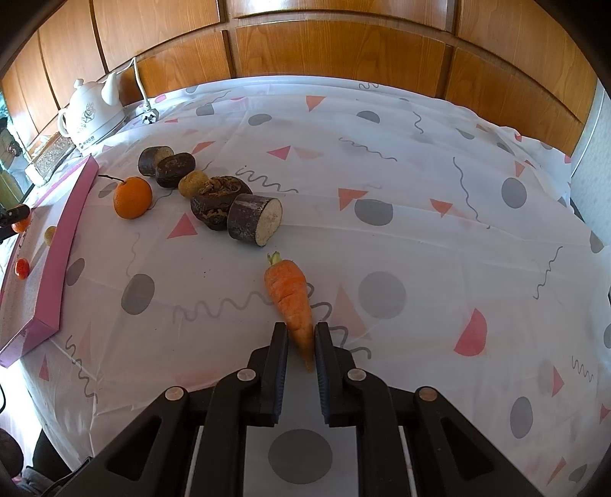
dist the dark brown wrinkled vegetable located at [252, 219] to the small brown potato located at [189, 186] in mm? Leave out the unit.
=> 82
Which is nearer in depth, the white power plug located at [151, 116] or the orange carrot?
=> orange carrot
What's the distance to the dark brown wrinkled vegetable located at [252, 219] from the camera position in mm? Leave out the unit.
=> 136
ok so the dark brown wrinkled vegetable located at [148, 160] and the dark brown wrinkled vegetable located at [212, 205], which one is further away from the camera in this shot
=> dark brown wrinkled vegetable located at [148, 160]
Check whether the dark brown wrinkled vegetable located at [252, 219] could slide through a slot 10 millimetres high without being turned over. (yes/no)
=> No
